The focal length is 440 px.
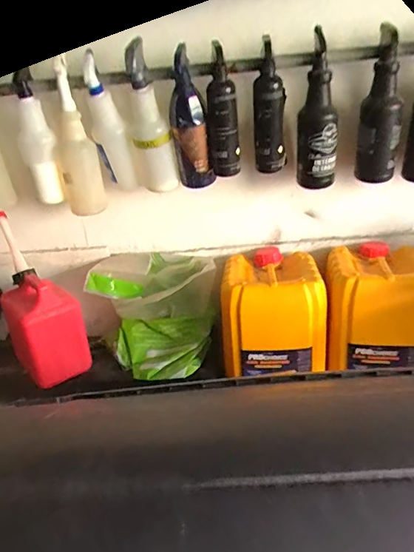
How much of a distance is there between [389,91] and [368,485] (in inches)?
29.69

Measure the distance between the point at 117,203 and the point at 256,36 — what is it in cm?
50.1

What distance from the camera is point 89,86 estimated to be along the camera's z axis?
0.829m

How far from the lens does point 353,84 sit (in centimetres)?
95.2

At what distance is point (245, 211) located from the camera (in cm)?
112.3

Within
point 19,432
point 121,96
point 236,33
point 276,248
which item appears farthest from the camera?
point 276,248

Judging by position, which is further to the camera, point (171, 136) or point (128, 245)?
point (128, 245)

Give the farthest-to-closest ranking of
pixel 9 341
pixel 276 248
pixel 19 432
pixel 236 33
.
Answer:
pixel 9 341 > pixel 276 248 > pixel 236 33 > pixel 19 432

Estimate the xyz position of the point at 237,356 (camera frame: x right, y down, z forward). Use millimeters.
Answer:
(70, 182, 997)

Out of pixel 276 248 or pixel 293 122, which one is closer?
pixel 293 122

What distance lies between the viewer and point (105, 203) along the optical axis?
39.16 inches

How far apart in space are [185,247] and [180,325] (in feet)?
0.704

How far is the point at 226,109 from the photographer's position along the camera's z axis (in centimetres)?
88.1

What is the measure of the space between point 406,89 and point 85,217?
750mm

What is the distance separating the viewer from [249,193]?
1.073 m

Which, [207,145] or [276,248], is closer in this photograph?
[207,145]

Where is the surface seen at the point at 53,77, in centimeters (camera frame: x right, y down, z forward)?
(-27.1, -35.1, 77.5)

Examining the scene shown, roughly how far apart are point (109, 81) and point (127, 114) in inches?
2.94

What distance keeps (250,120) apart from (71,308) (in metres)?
0.577

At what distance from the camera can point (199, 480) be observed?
0.393 meters

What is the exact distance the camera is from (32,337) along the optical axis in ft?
3.365

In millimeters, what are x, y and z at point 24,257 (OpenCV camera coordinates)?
(-497, -49, 1195)

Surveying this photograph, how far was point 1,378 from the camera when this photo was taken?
1162mm
